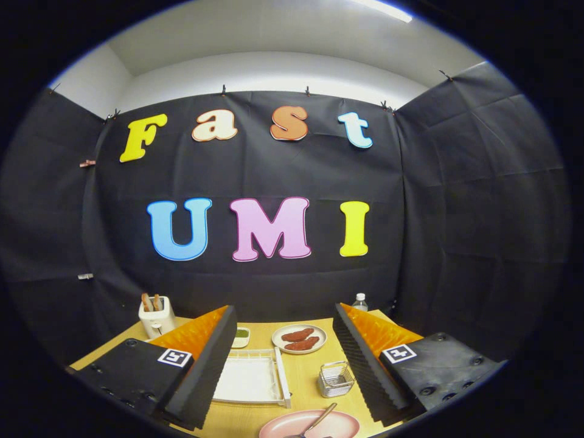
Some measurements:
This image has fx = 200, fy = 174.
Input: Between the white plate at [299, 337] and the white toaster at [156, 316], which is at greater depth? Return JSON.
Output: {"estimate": "white plate"}
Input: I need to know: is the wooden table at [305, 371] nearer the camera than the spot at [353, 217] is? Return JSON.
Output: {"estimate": true}
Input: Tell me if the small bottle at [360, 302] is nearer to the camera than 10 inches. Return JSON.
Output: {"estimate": false}
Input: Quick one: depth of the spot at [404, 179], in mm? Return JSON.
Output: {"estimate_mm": 1047}
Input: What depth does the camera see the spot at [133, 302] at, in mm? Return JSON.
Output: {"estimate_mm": 695}
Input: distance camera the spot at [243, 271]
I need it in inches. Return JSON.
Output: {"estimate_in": 32.8}
